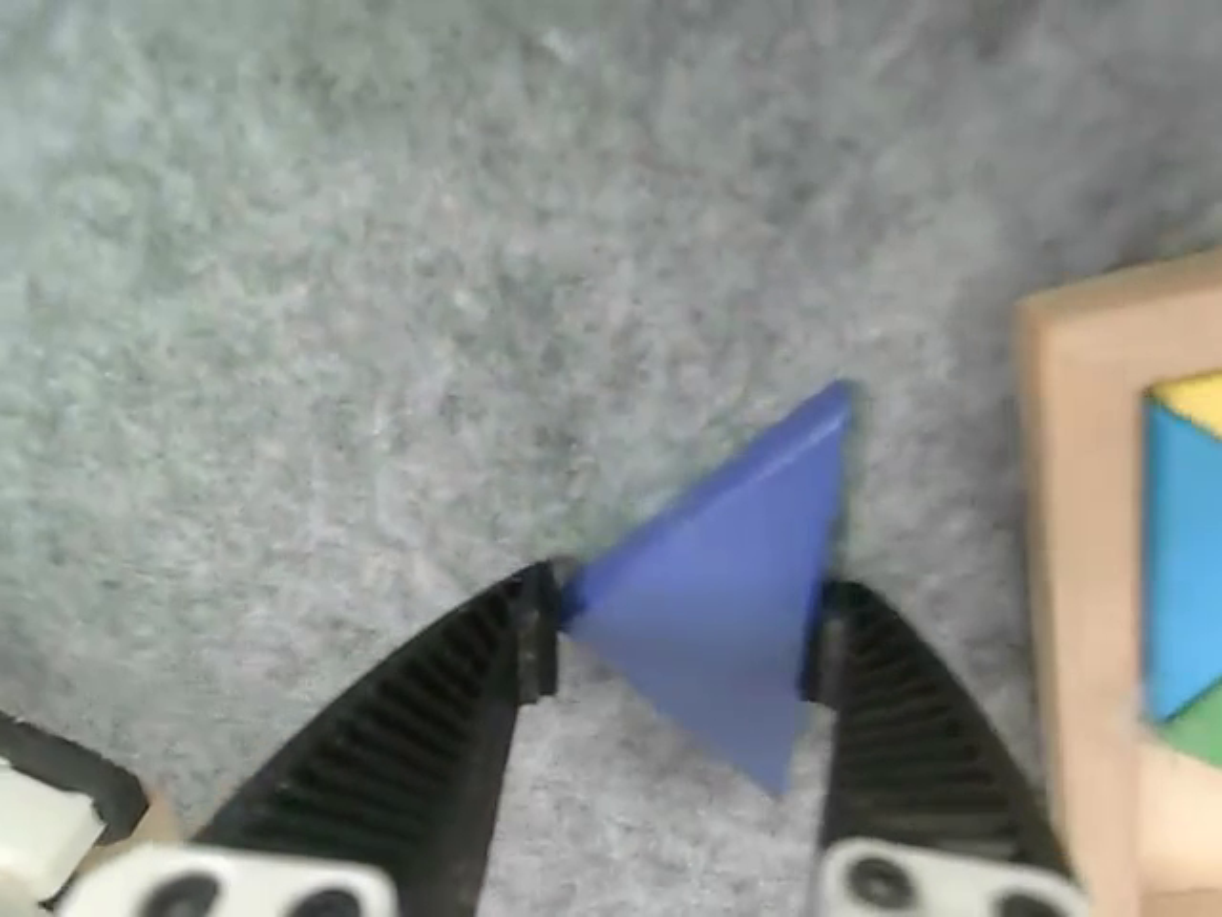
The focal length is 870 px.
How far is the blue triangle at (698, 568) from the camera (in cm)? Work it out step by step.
Real size ≈ 3.0 cm
Edges: (607, 553), (818, 589)
Size in pixels = √((818 - 607)² + (589 - 553)²) = 214 px
Distance from the camera = focal length · real size / size in pixels = 870 · 3.0 / 214 = 12.2 cm
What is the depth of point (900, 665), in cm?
10.4
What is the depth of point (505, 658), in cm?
10.8
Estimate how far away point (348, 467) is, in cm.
12.5
